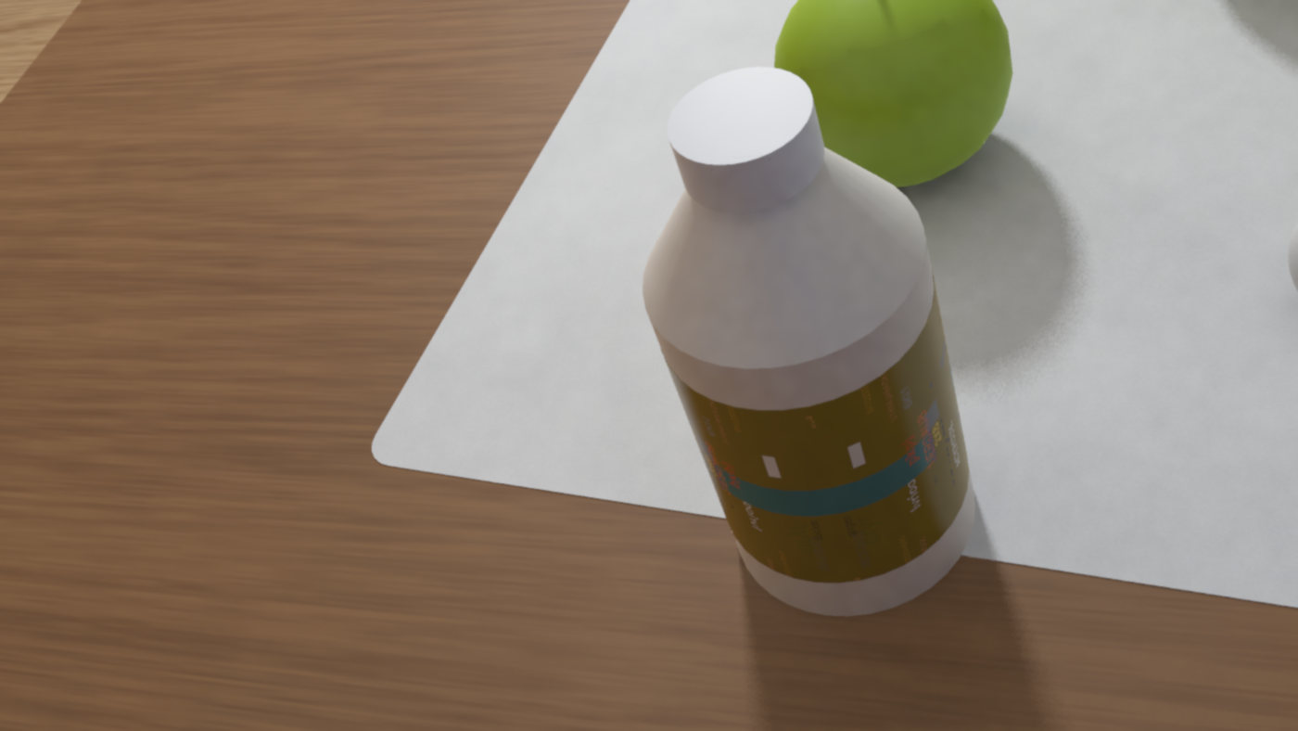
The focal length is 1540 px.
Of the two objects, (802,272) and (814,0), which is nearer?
(802,272)

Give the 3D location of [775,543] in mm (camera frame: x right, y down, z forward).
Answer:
(30, 43, 370)

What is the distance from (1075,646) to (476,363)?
0.678 ft

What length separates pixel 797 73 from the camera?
1.485 ft

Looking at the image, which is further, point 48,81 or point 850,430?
point 48,81

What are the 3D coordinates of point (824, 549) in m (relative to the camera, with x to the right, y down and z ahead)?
(0.042, 0.044, 0.365)

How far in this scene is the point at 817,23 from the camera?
1.473ft

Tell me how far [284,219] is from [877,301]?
12.04 inches

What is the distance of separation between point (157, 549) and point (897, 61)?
263 millimetres

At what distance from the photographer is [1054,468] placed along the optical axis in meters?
0.398

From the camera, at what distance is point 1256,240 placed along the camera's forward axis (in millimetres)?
431

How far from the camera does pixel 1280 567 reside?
0.362 m

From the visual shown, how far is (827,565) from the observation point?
36.9 centimetres

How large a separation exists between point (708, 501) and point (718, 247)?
122 mm

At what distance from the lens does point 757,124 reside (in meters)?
0.306

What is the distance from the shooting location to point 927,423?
348 mm

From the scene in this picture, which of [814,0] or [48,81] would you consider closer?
[814,0]
